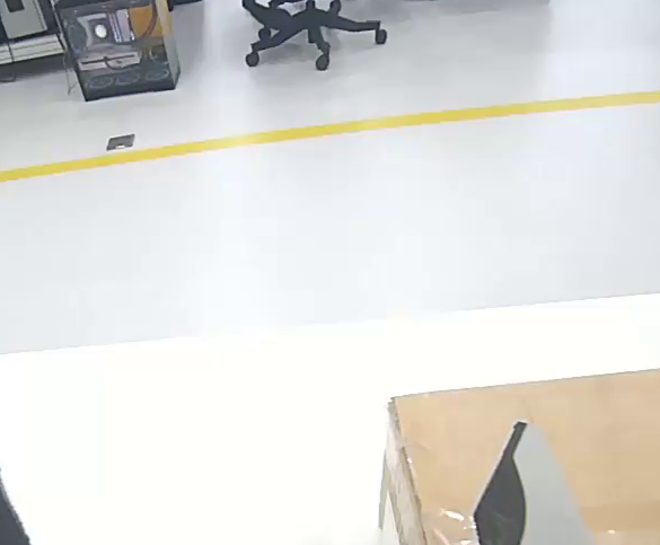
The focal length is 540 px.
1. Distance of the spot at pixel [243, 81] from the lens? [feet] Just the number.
9.4
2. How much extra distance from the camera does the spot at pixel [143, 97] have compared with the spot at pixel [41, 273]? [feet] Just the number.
3.4
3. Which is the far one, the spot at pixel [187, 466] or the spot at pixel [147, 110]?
spot at pixel [147, 110]
